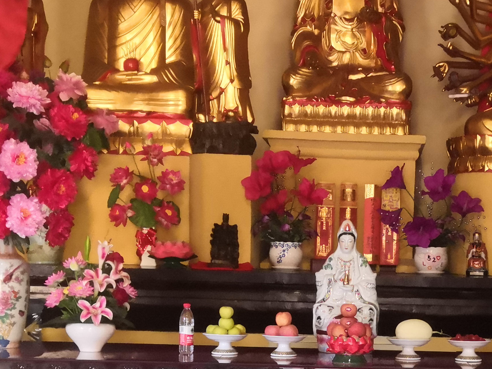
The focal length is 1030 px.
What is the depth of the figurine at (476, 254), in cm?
535.8
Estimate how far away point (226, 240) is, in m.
5.27
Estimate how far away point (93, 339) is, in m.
4.50
